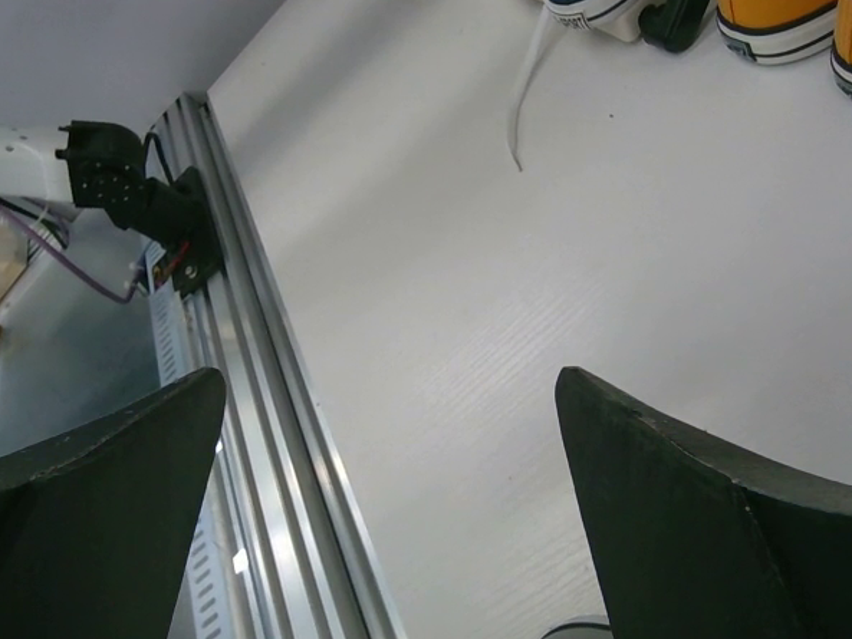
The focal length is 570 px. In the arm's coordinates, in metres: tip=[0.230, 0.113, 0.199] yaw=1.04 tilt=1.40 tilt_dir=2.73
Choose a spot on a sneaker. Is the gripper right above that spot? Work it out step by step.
Sneaker: pixel (778, 5)
Going straight down, the gripper lands at: (598, 493)
Error right in the image ≈ 0.143 m
Error up in the image ≈ 0.220 m
Image right, in the arm's axes = (cos(yaw), sin(yaw)) = (cos(1.04), sin(1.04)) = (0.506, 0.862)
Image up, in the arm's axes = (-sin(yaw), cos(yaw)) = (-0.862, 0.506)
Move = error right × image right + error up × image up = 0.143 × (0.506, 0.862) + 0.220 × (-0.862, 0.506) = (-0.117, 0.235) m
New position = tip + move = (0.230, 0.113) + (-0.117, 0.235) = (0.113, 0.348) m
Distance to move = √((-0.117)² + 0.235²) = 0.263 m
Lined up (within 0.02 m)? 0.263 ≥ 0.02, so no
